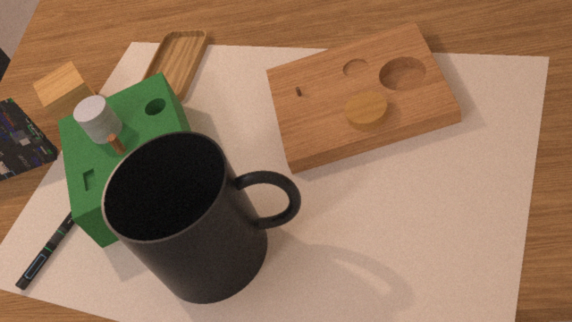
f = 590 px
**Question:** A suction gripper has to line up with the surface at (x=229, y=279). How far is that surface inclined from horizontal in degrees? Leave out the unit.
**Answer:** 89

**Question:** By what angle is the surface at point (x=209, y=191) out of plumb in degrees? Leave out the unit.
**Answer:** 0

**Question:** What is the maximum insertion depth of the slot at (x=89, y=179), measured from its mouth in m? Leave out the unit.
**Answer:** 0.005

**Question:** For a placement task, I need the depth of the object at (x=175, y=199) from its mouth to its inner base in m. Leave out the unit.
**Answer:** 0.098

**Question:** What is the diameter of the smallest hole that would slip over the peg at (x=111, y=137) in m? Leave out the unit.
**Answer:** 0.009

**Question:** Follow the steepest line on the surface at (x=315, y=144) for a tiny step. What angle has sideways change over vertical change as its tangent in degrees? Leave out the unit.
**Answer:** 90

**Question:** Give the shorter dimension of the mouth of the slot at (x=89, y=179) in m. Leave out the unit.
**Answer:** 0.011

